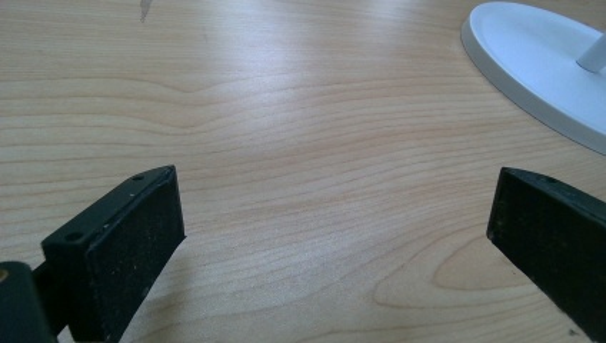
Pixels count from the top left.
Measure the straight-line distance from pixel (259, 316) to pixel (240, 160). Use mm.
About 65 millimetres.
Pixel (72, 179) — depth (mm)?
About 117 millimetres.
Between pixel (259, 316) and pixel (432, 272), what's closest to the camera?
Pixel (259, 316).
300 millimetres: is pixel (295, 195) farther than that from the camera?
No.
